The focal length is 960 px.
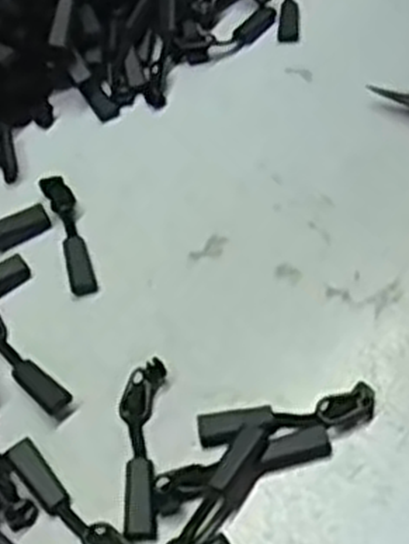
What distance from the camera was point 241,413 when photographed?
0.30m

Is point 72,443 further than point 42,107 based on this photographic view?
No

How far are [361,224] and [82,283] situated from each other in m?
0.10

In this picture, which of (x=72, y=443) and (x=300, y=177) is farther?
(x=300, y=177)

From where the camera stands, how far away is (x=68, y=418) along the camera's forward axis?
0.31 m

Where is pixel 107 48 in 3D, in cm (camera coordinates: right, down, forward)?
(-4.1, -9.4, 40.1)

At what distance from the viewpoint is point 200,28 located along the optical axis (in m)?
0.41

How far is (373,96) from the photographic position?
380mm

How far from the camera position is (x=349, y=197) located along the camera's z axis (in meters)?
0.35

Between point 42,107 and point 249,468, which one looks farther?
point 42,107

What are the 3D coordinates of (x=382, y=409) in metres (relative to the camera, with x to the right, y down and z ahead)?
(0.056, 0.043, 0.301)

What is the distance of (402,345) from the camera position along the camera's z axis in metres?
0.32

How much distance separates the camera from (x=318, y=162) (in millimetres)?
365

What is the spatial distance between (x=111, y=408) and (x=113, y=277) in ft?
0.18

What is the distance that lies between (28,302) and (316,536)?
0.420ft

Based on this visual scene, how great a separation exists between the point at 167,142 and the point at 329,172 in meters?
0.07

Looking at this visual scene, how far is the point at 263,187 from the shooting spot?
1.184 feet

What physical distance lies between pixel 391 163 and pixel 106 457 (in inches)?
6.13

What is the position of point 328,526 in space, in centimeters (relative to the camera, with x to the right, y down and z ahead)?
(3.6, 7.3, 28.1)

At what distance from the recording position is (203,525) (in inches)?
11.07

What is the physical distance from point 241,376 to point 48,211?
0.332ft
